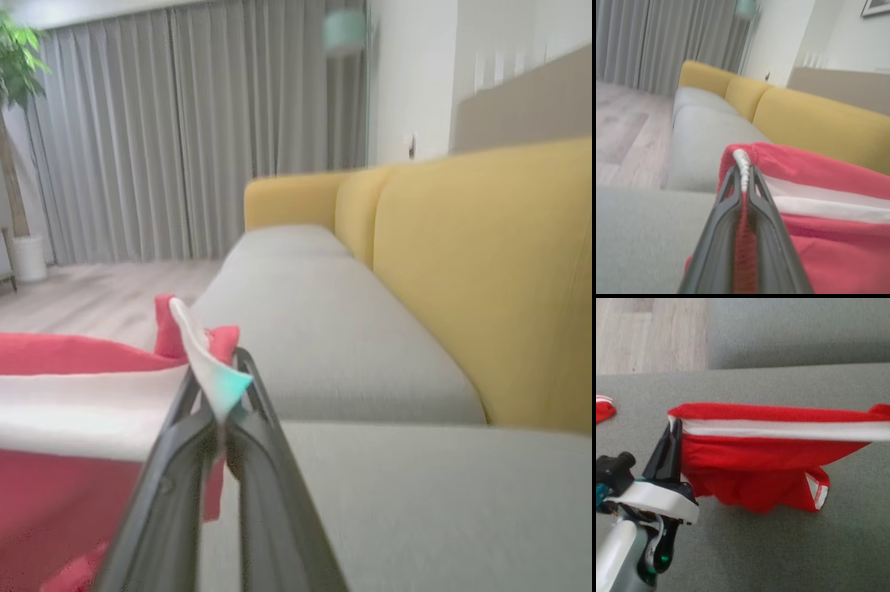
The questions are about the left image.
The surface at (352, 392) and the surface at (295, 228) are 2.09 metres apart.
The surface at (224, 109) is at a depth of 3.59 metres.
In this photo, of the surface at (295, 228) and the surface at (213, 118), the more distant one is the surface at (213, 118).
The distance between the lens and the surface at (280, 45) is 3.49 metres.
The camera is separated from the surface at (322, 87) by 3.59 metres.
